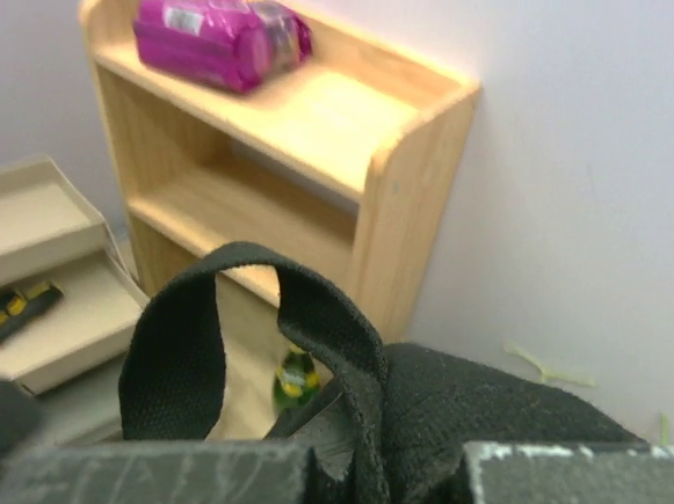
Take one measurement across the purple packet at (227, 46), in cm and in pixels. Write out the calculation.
Actual size ≈ 19.9 cm
Edge pixels: (137, 46), (311, 46)
Apparent size = 311 − 137 = 174 px
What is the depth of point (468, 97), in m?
0.55
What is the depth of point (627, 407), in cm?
73.7
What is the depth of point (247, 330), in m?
0.85
